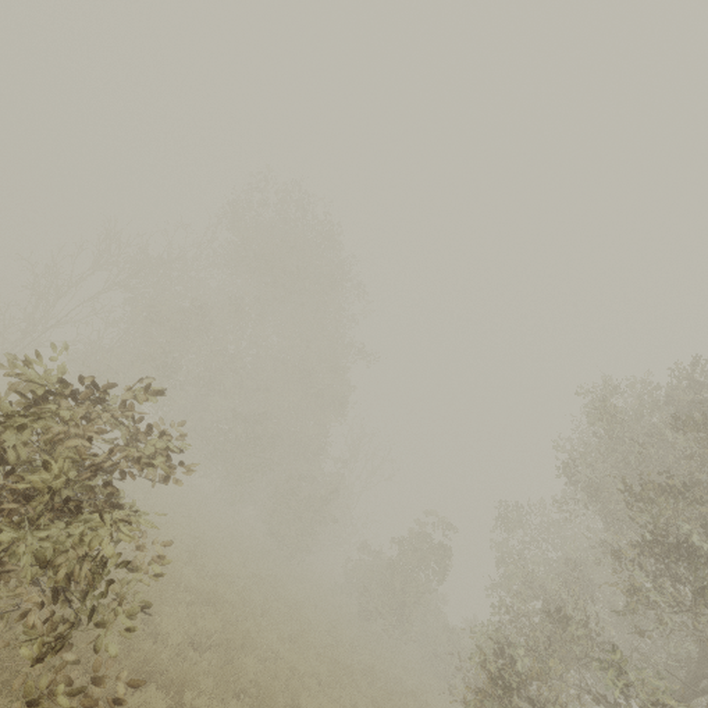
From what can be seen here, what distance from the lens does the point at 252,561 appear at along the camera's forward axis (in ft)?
59.1

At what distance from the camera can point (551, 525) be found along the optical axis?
750 inches

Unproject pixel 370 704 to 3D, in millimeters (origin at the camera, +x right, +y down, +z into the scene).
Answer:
(452, 9395, 11307)

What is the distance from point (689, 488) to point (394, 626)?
1712cm

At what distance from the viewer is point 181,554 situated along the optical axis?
13.3 meters

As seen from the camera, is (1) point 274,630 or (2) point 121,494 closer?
(2) point 121,494

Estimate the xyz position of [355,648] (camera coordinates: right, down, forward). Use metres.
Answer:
(0.07, 11.54, 16.67)

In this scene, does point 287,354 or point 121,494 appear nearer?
point 121,494

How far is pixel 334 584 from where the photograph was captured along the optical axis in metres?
25.6

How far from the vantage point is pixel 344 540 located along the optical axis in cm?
3378

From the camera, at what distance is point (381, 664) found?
14980 mm

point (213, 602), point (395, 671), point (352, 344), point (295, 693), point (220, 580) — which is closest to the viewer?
point (295, 693)

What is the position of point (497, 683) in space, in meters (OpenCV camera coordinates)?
(2.52, 5.79, 7.30)

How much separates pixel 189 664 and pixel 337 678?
16.2 feet

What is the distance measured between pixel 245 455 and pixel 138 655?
16.2 metres

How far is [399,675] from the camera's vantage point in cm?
1602

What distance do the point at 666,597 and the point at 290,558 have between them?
771 inches

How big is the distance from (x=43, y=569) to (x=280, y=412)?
2389 cm

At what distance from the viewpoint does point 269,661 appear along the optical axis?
10.7 metres

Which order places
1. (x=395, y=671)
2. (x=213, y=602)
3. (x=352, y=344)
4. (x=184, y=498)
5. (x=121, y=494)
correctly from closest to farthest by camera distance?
(x=121, y=494), (x=213, y=602), (x=395, y=671), (x=184, y=498), (x=352, y=344)

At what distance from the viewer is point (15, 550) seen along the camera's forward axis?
3708 millimetres

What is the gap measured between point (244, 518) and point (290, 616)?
55.7ft

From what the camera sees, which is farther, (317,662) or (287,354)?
(287,354)
